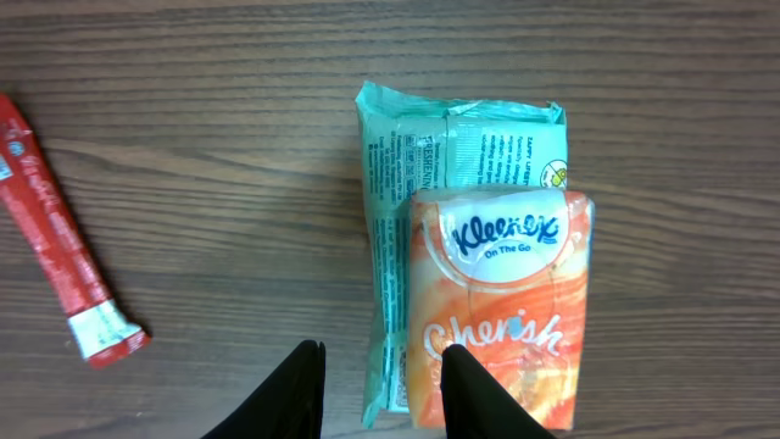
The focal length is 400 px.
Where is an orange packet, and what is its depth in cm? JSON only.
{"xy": [500, 237], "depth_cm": 11.2}
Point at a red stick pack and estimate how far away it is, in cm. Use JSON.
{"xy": [110, 337], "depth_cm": 22.3}
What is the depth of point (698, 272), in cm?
26.6
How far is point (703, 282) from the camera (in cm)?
26.6
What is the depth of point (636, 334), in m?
0.265
